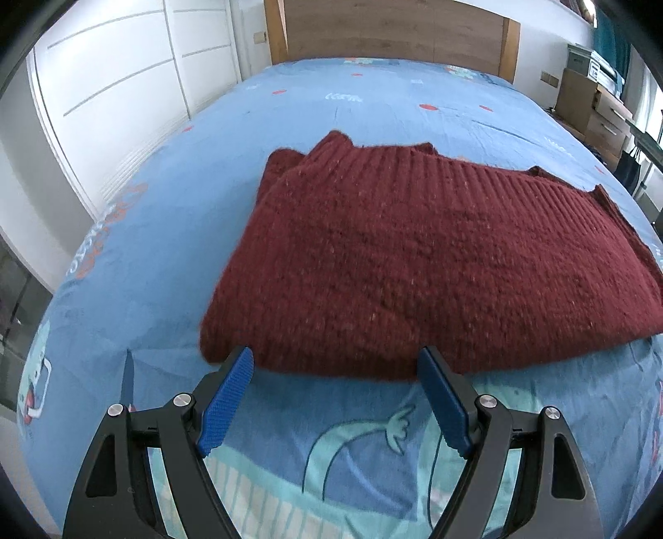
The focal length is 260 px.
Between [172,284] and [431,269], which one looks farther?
[172,284]

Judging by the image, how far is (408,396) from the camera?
0.123 meters

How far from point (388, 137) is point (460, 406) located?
1.268ft

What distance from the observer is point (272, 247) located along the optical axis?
0.141m

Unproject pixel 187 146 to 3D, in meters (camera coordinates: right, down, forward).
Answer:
(-0.316, -0.280, 0.423)

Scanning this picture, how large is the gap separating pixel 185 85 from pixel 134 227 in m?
0.971

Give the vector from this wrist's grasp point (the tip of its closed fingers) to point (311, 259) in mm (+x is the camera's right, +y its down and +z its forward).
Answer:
(-13, -45, 6)

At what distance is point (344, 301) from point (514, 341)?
0.298ft

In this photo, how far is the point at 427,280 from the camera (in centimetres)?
12.4

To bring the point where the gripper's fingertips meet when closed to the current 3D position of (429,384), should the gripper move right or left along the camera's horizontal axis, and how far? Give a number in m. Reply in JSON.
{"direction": "right", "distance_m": 0.039}

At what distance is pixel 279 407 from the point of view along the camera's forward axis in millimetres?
124

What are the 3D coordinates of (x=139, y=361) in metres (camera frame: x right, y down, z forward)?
(-0.163, 0.070, 0.157)

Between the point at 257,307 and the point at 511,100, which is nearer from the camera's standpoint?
the point at 257,307

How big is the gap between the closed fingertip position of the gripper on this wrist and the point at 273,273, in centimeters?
5.0

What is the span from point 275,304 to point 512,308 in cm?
12.2

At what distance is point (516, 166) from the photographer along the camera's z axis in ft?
1.004

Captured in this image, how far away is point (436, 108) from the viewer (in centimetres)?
46.3

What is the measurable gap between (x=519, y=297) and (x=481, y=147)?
35.8 centimetres

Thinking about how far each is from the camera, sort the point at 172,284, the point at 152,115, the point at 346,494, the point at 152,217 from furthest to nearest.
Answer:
the point at 152,115, the point at 152,217, the point at 172,284, the point at 346,494

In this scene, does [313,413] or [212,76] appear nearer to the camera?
[313,413]

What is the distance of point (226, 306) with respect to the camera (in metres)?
0.122

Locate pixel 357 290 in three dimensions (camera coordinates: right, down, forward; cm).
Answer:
(1.1, 0.7, 12.5)

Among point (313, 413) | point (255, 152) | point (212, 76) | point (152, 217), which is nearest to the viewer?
point (313, 413)

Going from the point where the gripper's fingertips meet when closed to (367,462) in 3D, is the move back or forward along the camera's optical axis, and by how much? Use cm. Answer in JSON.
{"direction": "back", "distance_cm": 2.7}

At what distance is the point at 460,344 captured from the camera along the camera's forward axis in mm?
109

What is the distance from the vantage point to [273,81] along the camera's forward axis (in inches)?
30.67

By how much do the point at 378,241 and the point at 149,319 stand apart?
0.209 m
